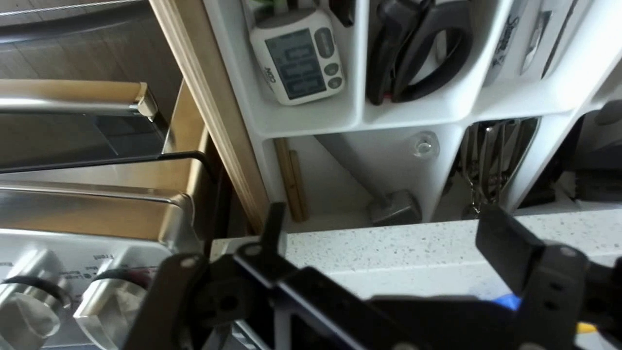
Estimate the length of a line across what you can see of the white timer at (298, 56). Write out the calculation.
True size ≈ 6.4 cm
Opposite edges: (259, 67), (336, 46)
Size in pixels = sqrt((336 - 259)^2 + (67 - 46)^2) = 80 px
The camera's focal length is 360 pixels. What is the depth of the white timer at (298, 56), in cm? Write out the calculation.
Distance = focal length * true size / size in pixels = 360 * 6.4 / 80 = 28.8 cm
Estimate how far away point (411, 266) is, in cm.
28.2
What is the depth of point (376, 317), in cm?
7.7
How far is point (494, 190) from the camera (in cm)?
42.0
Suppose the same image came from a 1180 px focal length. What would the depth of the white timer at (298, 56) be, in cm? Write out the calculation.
Distance = focal length * true size / size in pixels = 1180 * 6.4 / 80 = 94.4 cm
